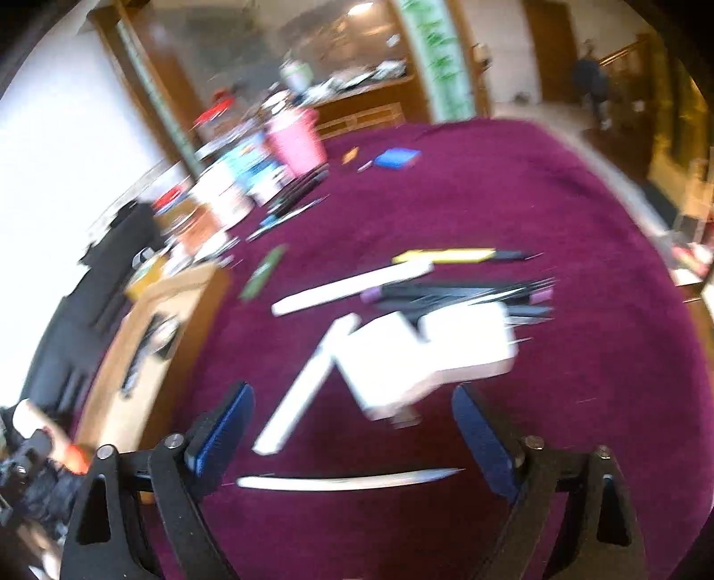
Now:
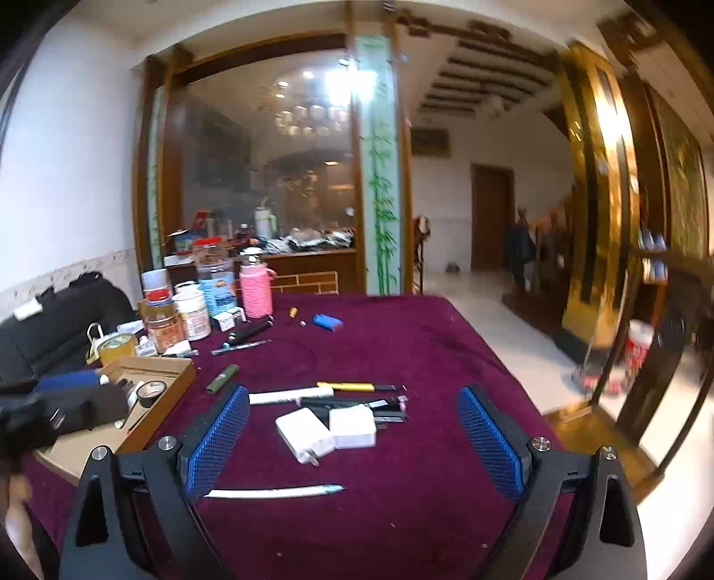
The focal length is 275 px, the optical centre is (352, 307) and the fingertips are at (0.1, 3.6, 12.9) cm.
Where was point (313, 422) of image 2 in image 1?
[407, 340]
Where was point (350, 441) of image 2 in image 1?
[469, 373]
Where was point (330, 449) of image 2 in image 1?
[435, 387]
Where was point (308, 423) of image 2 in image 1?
[399, 349]
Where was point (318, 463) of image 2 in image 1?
[417, 419]
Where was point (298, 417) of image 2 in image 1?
[381, 336]
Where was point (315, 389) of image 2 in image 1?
[400, 268]
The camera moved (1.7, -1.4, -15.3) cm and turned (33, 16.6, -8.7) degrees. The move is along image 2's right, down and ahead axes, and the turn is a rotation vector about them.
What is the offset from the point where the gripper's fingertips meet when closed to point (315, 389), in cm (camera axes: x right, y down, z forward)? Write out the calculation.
In image 1: (400, 268)
Lens distortion: too large to triangulate
Depth by eye ≈ 37.4 cm
Right of the camera ≈ -5.3 cm
Down from the camera ≈ 11.7 cm
From the fingertips = (right, down, depth) − fingertips = (-5.3, 11.7, 37.4) − (0.1, 3.6, 12.9) = (-5.4, 8.1, 24.5) cm
Between the fingers? no
